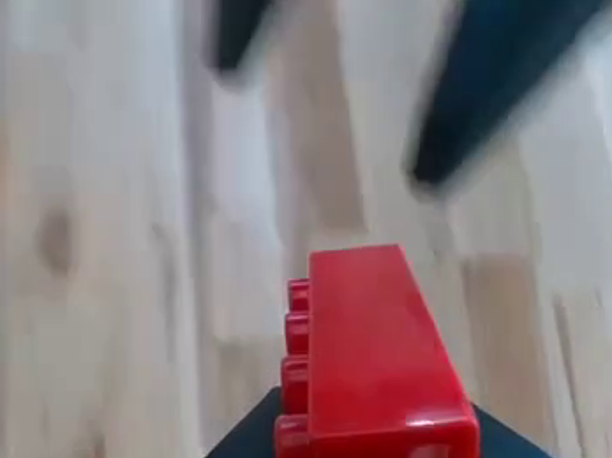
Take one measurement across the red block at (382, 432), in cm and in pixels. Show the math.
True size ~ 2.5 cm
Opposite edges: (275, 439), (476, 427)
Size in pixels = sqrt((476 - 275)**2 + (439 - 427)**2) = 201 px
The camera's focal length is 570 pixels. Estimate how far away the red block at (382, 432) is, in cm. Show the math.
Distance = focal length * true size / size in pixels = 570 * 2.5 / 201 = 7.1 cm
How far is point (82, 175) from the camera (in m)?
0.286
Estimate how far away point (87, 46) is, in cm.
30.1
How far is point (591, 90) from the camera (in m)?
0.310
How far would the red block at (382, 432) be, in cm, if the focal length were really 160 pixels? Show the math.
Distance = focal length * true size / size in pixels = 160 * 2.5 / 201 = 2.0 cm
